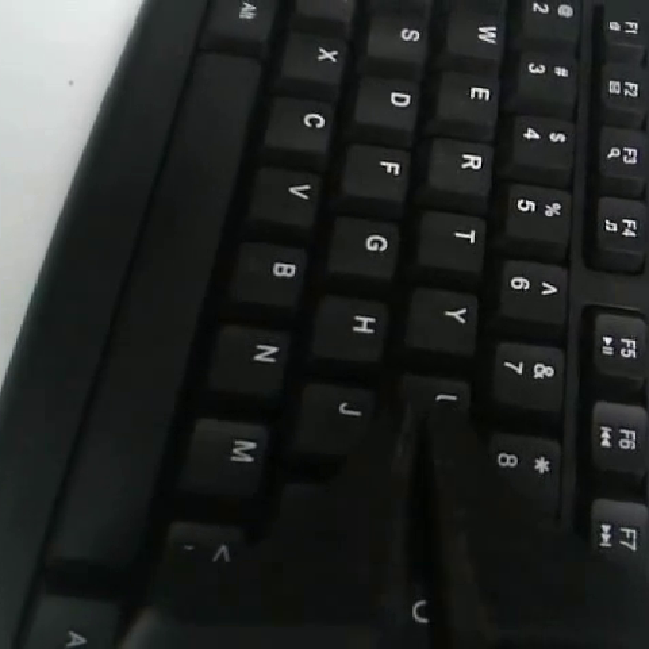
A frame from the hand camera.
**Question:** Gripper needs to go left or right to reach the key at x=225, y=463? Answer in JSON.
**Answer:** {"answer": "left"}

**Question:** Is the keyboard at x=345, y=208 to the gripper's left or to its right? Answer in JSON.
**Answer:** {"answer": "left"}

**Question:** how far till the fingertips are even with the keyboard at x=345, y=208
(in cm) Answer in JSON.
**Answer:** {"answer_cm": 4.5}

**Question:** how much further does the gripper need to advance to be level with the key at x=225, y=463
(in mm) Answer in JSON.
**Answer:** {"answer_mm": 6}

